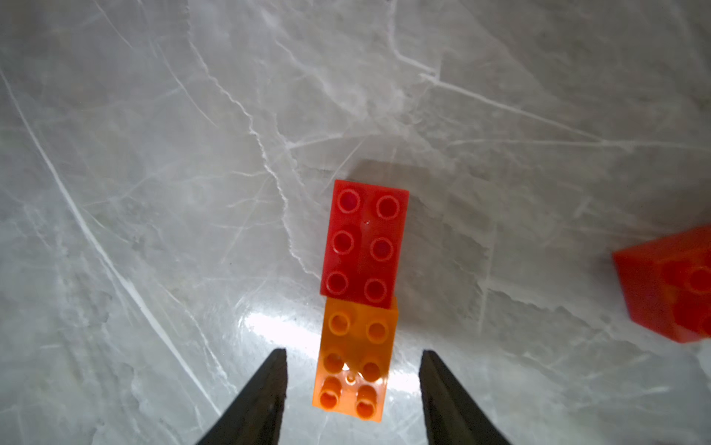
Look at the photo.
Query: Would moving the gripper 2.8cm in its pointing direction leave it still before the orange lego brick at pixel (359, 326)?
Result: No
